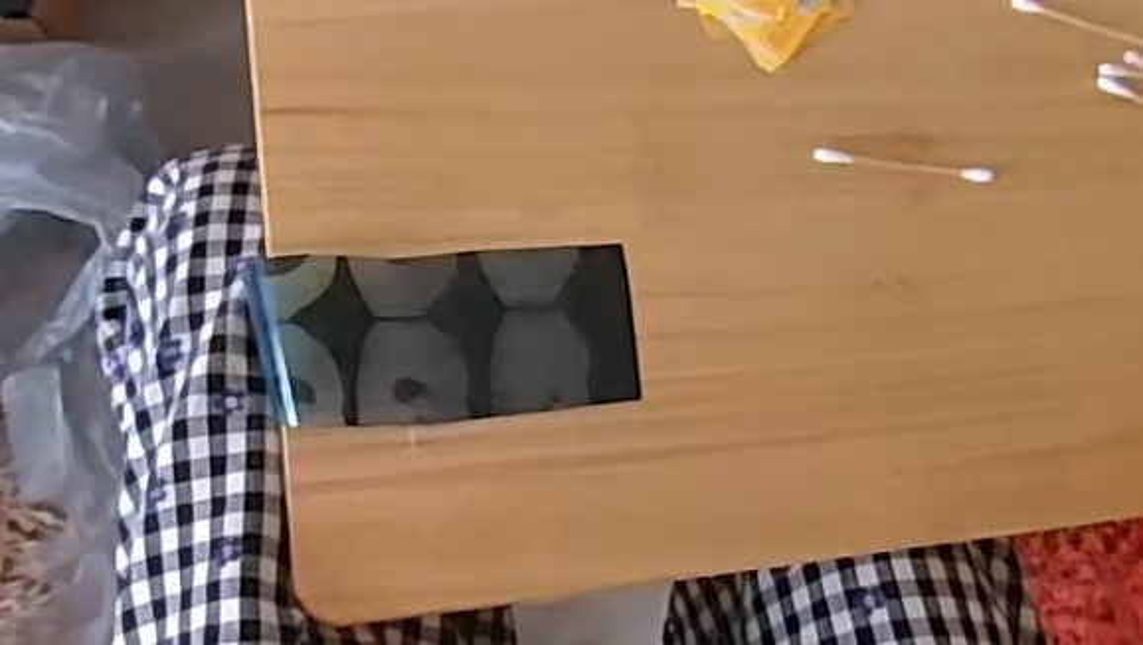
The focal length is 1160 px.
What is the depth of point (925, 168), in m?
0.459
